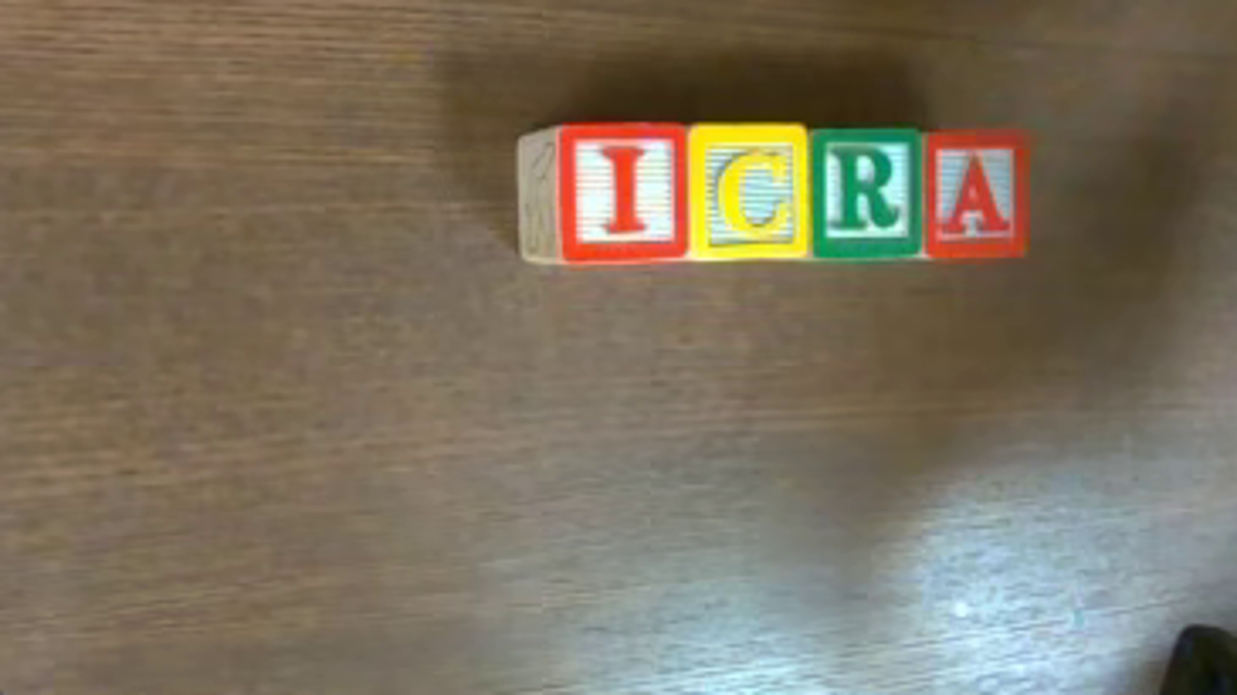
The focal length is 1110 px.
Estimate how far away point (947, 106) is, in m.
0.296
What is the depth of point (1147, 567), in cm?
33.0
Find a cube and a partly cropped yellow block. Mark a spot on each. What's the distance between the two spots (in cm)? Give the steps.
Cube: pixel (974, 157), depth ≈ 26.6 cm
Partly cropped yellow block: pixel (750, 177), depth ≈ 24.7 cm
Difference in the image plane ≈ 5.8 cm
Depth difference = 26.6 - 24.7 = 1.9 cm
Distance = √(difference in the image plane² + depth difference²) = √(5.8² + 1.9²) = 6.1 cm
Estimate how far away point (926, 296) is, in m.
0.299
